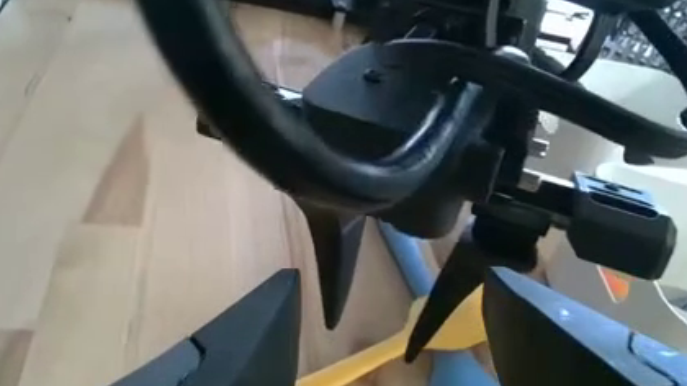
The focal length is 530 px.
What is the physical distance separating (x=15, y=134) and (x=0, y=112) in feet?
0.091

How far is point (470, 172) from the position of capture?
0.450 ft

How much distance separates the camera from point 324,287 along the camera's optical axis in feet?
0.772

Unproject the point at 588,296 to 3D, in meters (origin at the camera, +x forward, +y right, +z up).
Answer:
(0.306, 0.143, -0.061)

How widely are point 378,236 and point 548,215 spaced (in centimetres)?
16.8

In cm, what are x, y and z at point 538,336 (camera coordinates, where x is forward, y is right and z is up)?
(8.1, 3.0, -2.2)

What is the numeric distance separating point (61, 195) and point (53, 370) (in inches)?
4.47

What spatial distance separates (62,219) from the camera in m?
0.291

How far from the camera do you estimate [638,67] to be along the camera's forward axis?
52.2 centimetres

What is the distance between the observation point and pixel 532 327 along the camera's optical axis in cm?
8.3

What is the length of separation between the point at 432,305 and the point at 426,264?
0.117m

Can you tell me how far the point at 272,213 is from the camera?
33.9 centimetres

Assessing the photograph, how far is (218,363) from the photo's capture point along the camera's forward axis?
0.066 m

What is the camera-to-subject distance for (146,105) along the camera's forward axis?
393mm

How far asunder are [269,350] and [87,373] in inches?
7.58

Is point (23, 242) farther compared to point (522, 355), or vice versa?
point (23, 242)

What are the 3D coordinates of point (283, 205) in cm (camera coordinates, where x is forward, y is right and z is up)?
(34.9, -3.9, -0.8)

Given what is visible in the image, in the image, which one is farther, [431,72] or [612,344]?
[431,72]

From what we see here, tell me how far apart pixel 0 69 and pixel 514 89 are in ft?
1.244

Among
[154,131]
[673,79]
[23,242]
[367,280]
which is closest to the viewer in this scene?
[23,242]

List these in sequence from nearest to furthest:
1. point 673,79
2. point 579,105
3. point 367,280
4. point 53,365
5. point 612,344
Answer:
point 612,344 < point 579,105 < point 53,365 < point 367,280 < point 673,79

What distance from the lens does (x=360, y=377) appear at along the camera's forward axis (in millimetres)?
265

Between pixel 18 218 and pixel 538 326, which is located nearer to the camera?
pixel 538 326
